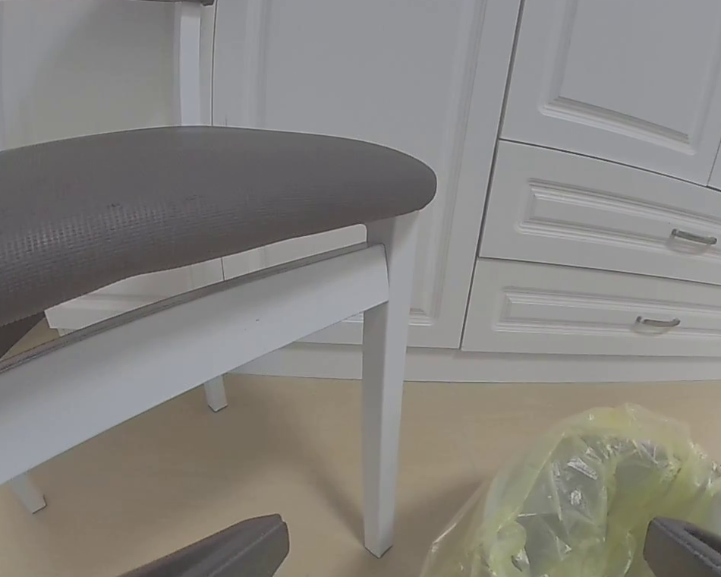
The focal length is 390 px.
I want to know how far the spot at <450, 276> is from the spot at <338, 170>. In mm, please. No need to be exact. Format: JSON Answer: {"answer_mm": 460}
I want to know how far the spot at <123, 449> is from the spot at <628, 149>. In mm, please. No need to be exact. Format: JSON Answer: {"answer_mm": 907}
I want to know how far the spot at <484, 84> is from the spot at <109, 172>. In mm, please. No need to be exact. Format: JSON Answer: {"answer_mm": 480}
